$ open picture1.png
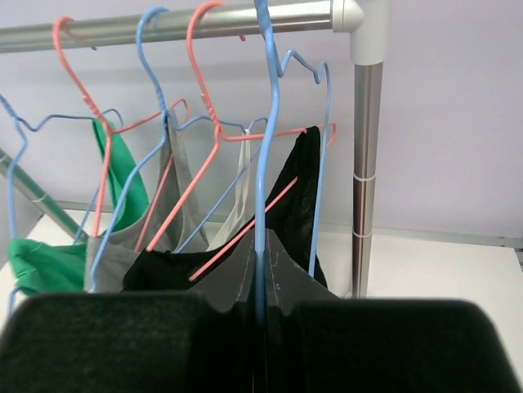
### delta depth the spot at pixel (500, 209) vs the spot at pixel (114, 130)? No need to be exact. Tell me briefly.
Around 97 millimetres, I think.

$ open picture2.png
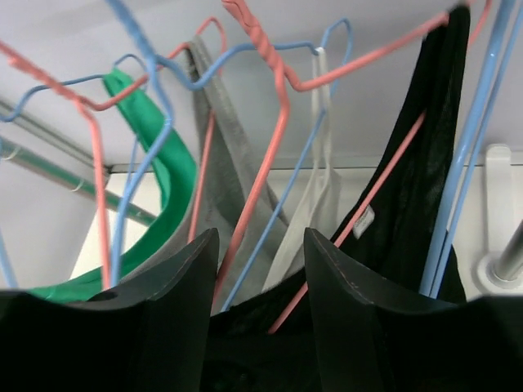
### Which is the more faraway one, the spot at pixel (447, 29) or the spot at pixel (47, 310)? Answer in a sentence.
The spot at pixel (447, 29) lies farther out.

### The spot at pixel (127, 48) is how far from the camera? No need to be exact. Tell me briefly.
Around 434 millimetres.

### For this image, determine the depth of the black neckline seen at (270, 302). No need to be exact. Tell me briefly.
Looks like 192 millimetres.

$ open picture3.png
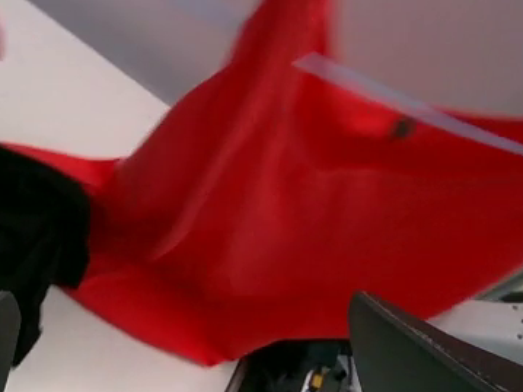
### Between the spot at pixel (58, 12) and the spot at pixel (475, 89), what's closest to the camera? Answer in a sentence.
The spot at pixel (475, 89) is closer.

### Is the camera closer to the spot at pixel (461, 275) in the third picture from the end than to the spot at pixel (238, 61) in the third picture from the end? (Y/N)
N

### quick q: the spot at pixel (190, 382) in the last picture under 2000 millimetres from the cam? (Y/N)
Y

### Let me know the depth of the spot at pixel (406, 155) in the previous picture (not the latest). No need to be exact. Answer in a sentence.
The depth is 236 millimetres.

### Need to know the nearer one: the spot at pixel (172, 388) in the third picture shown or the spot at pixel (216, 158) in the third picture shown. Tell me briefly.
The spot at pixel (216, 158) in the third picture shown.

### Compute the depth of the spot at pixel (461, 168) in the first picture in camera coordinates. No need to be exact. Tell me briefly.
Roughly 530 millimetres.

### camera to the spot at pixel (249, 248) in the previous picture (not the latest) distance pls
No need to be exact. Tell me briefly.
339 millimetres, roughly.

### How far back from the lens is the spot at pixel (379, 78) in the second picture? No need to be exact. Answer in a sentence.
I'd estimate 397 millimetres.

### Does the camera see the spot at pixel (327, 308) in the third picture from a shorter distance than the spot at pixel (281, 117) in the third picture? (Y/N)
N

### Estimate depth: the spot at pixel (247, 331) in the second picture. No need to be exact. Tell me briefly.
Looks like 182 millimetres.

